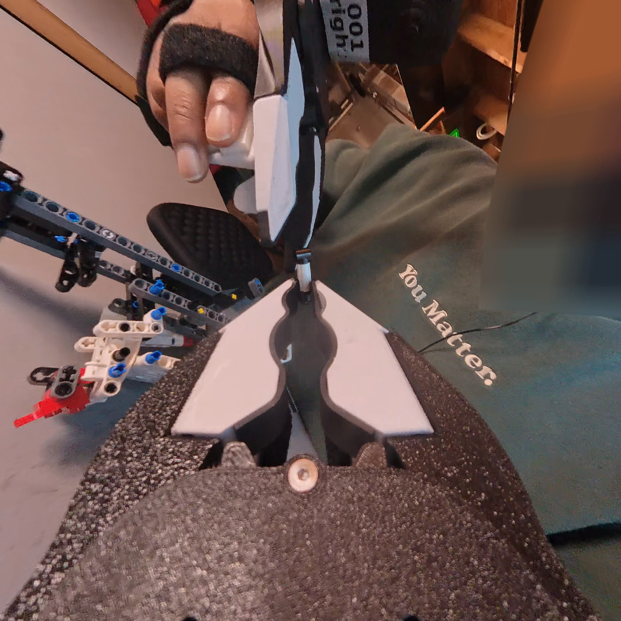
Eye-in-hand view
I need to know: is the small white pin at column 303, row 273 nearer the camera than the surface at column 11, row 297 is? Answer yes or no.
Yes
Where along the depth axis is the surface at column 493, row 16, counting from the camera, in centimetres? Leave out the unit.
313.0
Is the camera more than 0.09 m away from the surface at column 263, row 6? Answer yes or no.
Yes
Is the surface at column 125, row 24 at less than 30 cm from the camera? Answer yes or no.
No
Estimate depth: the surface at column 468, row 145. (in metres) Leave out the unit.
0.327
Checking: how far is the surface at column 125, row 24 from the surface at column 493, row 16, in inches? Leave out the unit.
183.1
